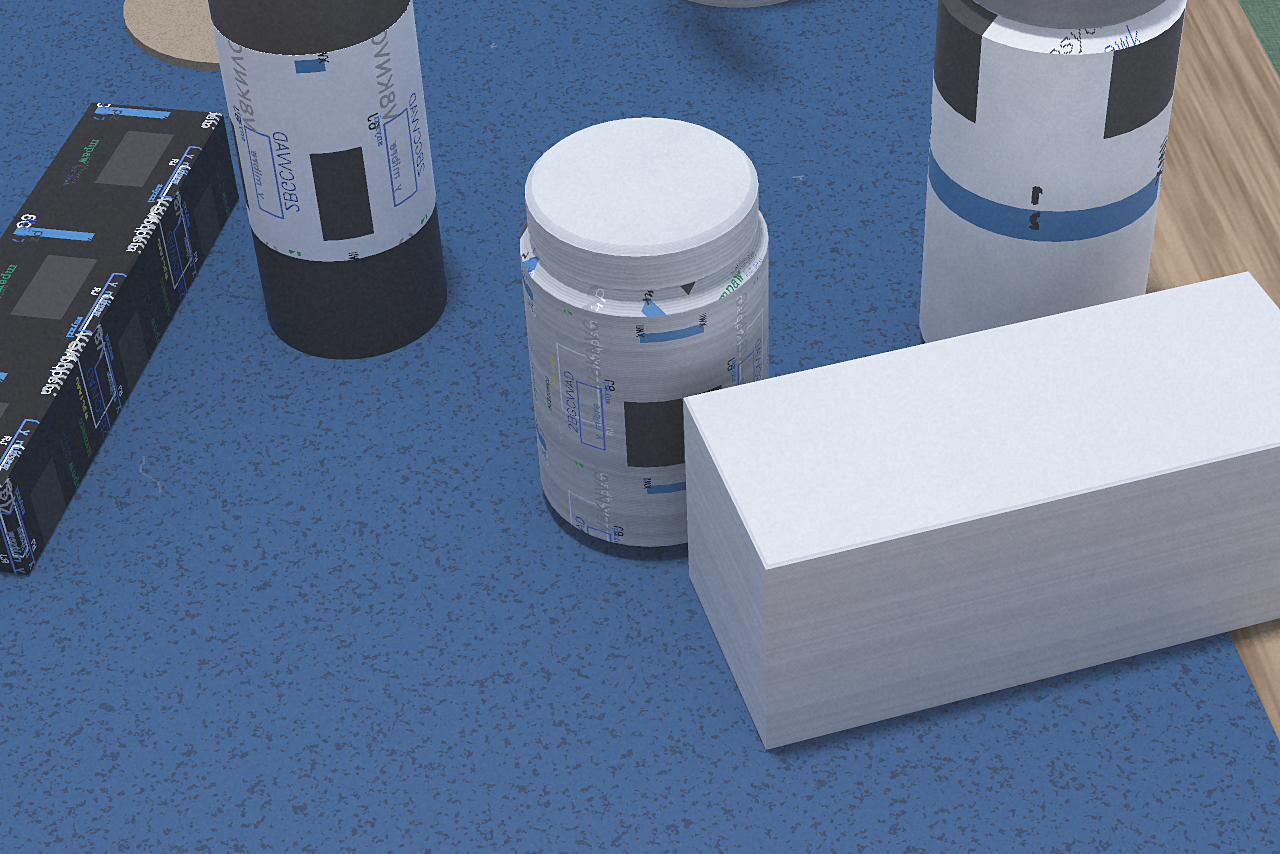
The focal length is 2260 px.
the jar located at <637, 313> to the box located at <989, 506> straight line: 11cm
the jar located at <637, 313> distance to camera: 60cm
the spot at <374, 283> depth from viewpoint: 71cm
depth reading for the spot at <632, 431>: 62cm
